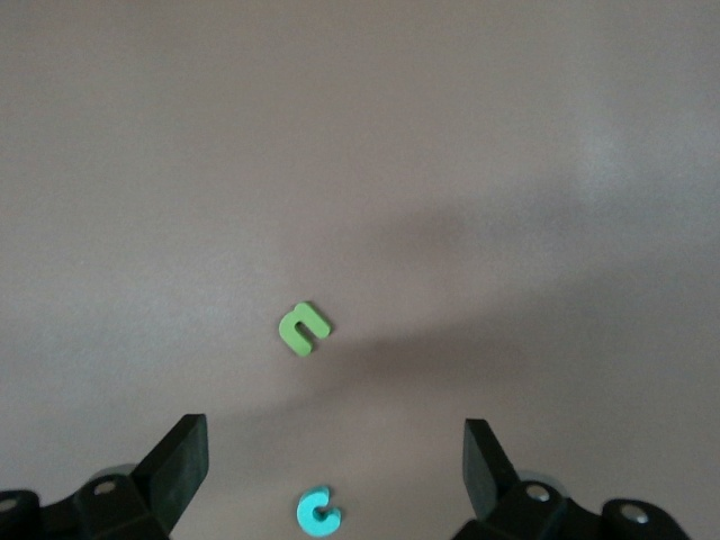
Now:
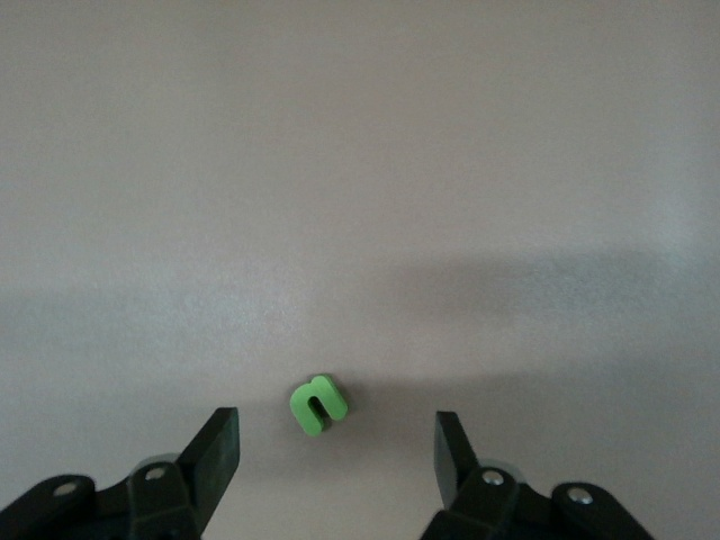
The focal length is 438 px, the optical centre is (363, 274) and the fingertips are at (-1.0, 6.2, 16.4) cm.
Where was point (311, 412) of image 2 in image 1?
[299, 335]
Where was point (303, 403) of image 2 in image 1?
[290, 329]
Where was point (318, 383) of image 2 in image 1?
[301, 309]
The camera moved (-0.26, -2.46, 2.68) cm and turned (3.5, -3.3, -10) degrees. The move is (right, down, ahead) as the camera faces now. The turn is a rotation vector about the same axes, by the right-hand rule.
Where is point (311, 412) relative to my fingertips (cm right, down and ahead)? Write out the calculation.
Match in image 1: (299, 335)
Lens distortion: small
With the camera's turn undone = (299, 335) rotated by (-3.5, 3.3, 10) degrees = (312, 352)
Shift in y = 352 - 412 = -60 px
Pixels from centre = 352 - 274 = 78 px
Depth = (focal length × move down - pixels from centre × move ahead) / shift = (438 × (-2.46) - 78 × 2.68) / (-60) = (-1077.48 - 209.04) / (-60) = -1286.52 / (-60) = 21.4 cm
Right of the camera = (x - centre x) × depth / focal length = (311 - 363) × 21.4 / 438 = -2.5 cm
Down from the camera = (y - centre y) × depth / focal length = (412 - 274) × 21.4 / 438 = 6.7 cm
From the fingertips = (right, down, depth) - fingertips = (-2.5, 6.7, 21.4) - (-1.0, 6.2, 16.4) = (-1.5, 0.5, 5.0) cm
Would closing now pinch that exact spot? no
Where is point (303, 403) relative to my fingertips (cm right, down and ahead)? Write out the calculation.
Match in image 1: (290, 329)
Lens distortion: small
With the camera's turn undone = (290, 329) rotated by (-3.5, 3.3, 10) degrees = (304, 344)
Shift in y = 344 - 403 = -59 px
Pixels from centre = 344 - 274 = 70 px
Depth = (focal length × move down - pixels from centre × move ahead) / shift = (438 × (-2.46) - 70 × 2.68) / (-59) = (-1077.48 - 187.6) / (-59) = -1265.08 / (-59) = 21.4 cm
Right of the camera = (x - centre x) × depth / focal length = (303 - 363) × 21.4 / 438 = -2.9 cm
Down from the camera = (y - centre y) × depth / focal length = (403 - 274) × 21.4 / 438 = 6.3 cm
From the fingertips = (right, down, depth) - fingertips = (-2.9, 6.3, 21.4) - (-1.0, 6.2, 16.4) = (-1.9, 0.1, 5.0) cm
Would closing now pinch that exact spot? no
